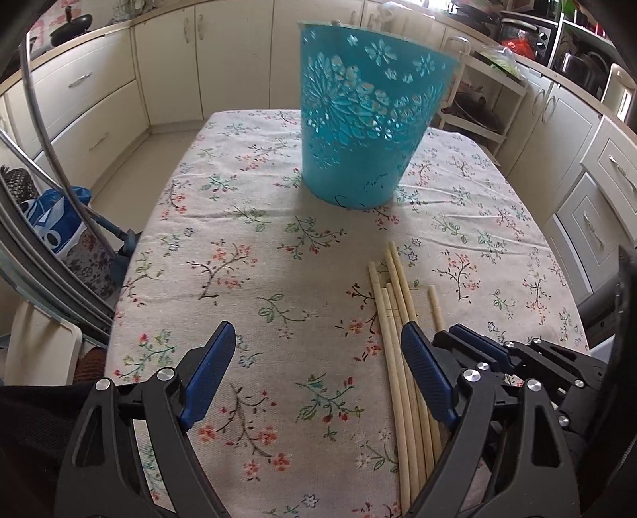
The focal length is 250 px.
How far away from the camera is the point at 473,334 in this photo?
0.139m

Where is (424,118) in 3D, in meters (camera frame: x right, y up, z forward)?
(0.083, 0.108, 0.153)

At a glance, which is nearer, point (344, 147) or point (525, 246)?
point (344, 147)

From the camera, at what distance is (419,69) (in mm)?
110

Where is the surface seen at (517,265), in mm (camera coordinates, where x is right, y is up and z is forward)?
(232, -7, 213)

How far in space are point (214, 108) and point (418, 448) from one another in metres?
1.420

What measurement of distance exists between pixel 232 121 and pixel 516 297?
17.07 inches

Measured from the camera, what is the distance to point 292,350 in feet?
0.483

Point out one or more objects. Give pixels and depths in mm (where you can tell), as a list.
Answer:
- turquoise cut-out bucket (366, 119): 149 mm
- blue-and-white bag (52, 222)
- flowered tablecloth (238, 247): 188 mm

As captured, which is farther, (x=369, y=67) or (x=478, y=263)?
(x=478, y=263)

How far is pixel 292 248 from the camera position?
19.4cm

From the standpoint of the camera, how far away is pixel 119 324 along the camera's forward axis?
133mm

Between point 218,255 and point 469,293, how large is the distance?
0.708 ft

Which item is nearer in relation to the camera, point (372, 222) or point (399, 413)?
point (399, 413)

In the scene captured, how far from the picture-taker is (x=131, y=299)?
0.481ft

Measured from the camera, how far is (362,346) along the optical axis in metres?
0.154

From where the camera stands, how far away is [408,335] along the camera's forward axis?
108mm

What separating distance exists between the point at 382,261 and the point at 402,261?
0.018 meters
